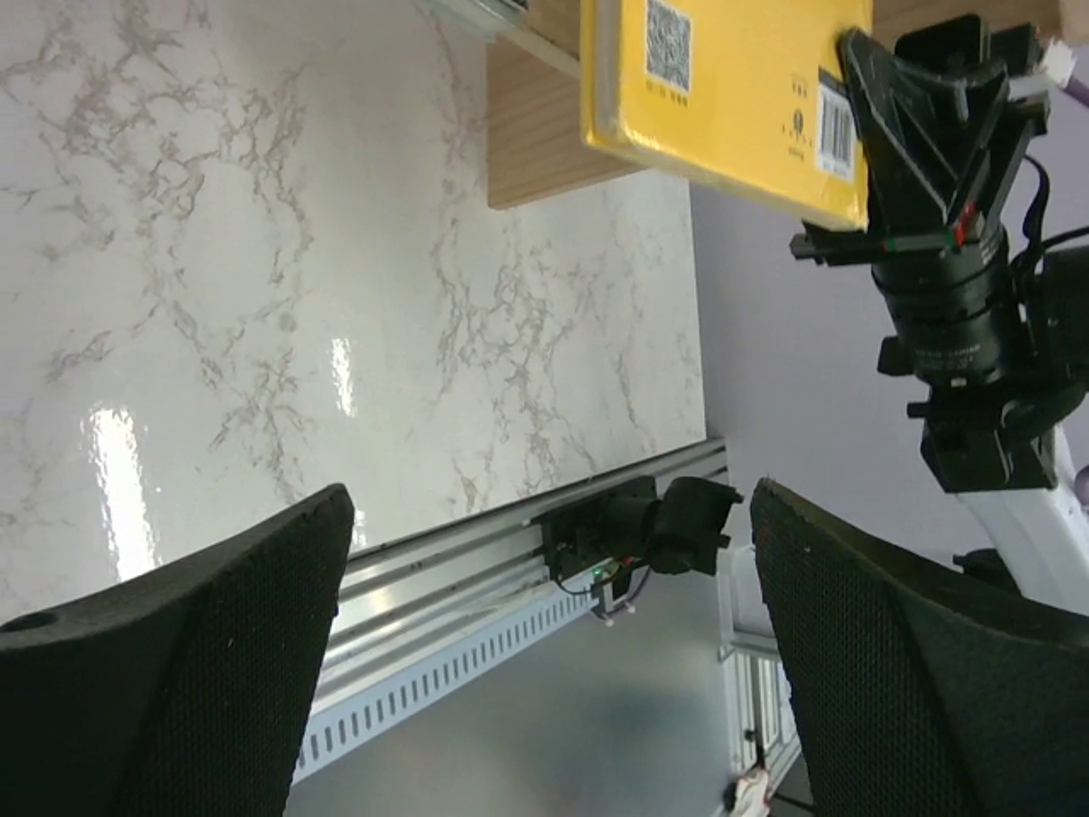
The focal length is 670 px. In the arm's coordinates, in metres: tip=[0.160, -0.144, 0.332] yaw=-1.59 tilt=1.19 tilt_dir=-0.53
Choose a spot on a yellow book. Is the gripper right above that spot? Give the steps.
Yellow book: at (717, 92)
Where the gripper would land: (89, 470)
Offset right in the picture ≈ 0.050 m
Offset up in the picture ≈ 0.107 m
Picture right, in the arm's axes = (cos(yaw), sin(yaw)) = (cos(-1.59), sin(-1.59)) = (-0.019, -1.000)
Picture up, in the arm's axes = (-sin(yaw), cos(yaw)) = (1.000, -0.019)
Move = offset right * picture right + offset up * picture up = 0.050 * (-0.019, -1.000) + 0.107 * (1.000, -0.019) = (0.106, -0.052) m
Goal = tip + move = (0.160, -0.144) + (0.106, -0.052) = (0.266, -0.196) m
Distance to move = sqrt(0.106^2 + (-0.052)^2) = 0.118 m
Lined up (within 0.02 m)? 0.118 >= 0.02, so no
